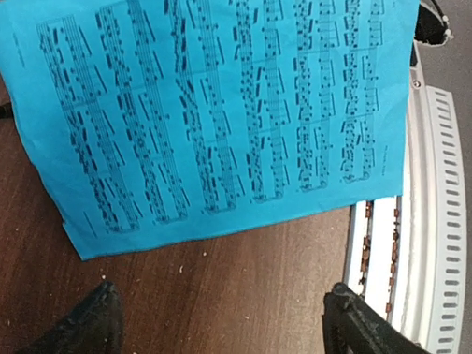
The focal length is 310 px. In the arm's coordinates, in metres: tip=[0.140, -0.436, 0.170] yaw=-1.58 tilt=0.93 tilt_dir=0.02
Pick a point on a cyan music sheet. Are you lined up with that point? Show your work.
Cyan music sheet: pixel (228, 100)
Going straight down, the gripper lands at: (229, 300)
Error right in the image ≈ 0.001 m
Error up in the image ≈ 0.117 m
Image right, in the arm's axes = (cos(yaw), sin(yaw)) = (cos(-1.58), sin(-1.58)) = (-0.009, -1.000)
Image up, in the arm's axes = (-sin(yaw), cos(yaw)) = (1.000, -0.009)
Move = error right × image right + error up × image up = 0.001 × (-0.009, -1.000) + 0.117 × (1.000, -0.009) = (0.117, -0.002) m
New position = tip + move = (0.140, -0.436) + (0.117, -0.002) = (0.257, -0.438) m
Distance to move = √(0.117² + (-0.002)²) = 0.117 m
Lined up (within 0.02 m)? 0.117 ≥ 0.02, so no
